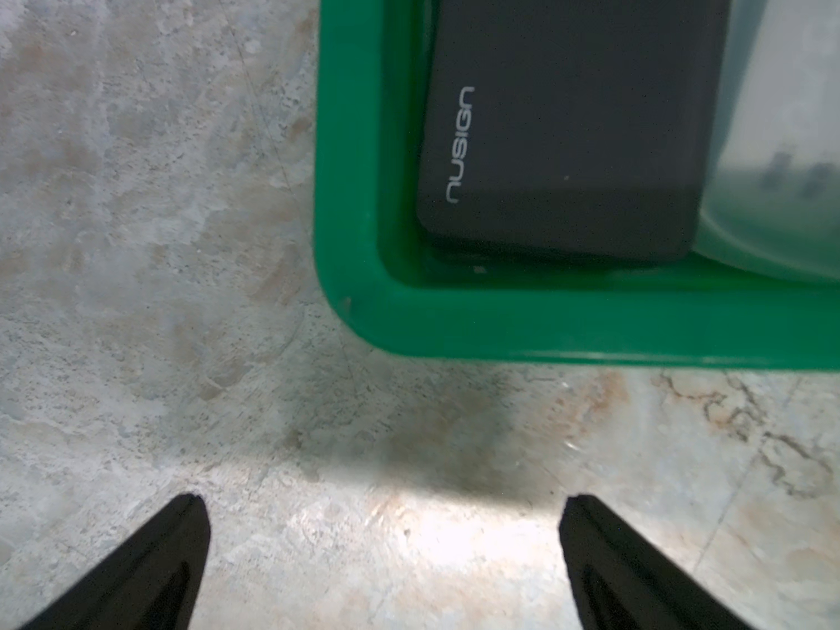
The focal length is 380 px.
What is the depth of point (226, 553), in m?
0.134
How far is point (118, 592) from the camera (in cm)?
6.5
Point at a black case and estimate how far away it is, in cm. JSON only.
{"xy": [577, 60], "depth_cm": 9.5}
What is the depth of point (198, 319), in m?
0.134
